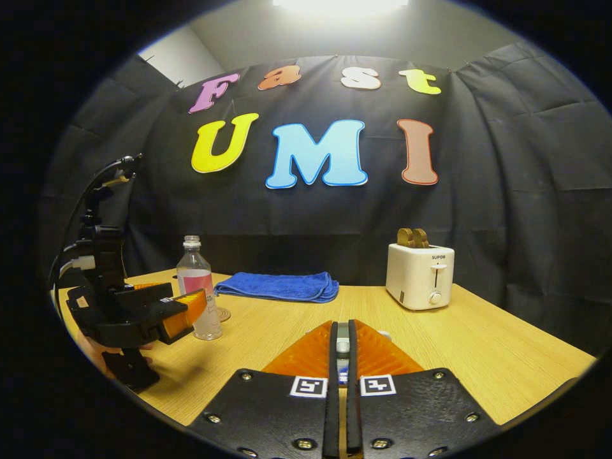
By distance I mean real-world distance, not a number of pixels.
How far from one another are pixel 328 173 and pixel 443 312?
22.50 inches

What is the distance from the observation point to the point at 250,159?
2.285 ft

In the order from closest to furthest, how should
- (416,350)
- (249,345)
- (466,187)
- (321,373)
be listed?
(321,373) < (416,350) < (249,345) < (466,187)

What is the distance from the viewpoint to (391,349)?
0.289ft

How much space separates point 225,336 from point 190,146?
2.761 feet

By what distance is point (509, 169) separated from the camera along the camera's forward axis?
425 millimetres

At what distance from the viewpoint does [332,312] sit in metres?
0.42

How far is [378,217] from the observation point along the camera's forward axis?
0.63 m

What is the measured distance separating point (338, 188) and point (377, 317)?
1.497 ft

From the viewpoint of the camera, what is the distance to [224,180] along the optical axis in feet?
2.31

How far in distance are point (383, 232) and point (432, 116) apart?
0.61 meters

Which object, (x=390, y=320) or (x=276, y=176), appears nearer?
(x=390, y=320)

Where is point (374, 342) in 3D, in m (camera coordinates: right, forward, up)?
(0.038, 0.099, -0.076)

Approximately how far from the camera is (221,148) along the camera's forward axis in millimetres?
712

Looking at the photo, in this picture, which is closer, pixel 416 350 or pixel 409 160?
pixel 416 350

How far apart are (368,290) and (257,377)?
57.1 centimetres

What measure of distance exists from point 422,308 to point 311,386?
0.42 meters

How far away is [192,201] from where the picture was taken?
28.31 inches

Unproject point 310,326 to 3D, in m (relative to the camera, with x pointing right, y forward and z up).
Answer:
(0.003, 0.360, -0.214)

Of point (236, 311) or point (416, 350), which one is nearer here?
point (416, 350)

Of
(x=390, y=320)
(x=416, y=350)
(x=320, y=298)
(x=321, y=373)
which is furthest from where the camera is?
(x=320, y=298)

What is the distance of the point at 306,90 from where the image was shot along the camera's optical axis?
70.8 centimetres

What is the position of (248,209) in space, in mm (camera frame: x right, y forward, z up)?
(-202, 689, 79)
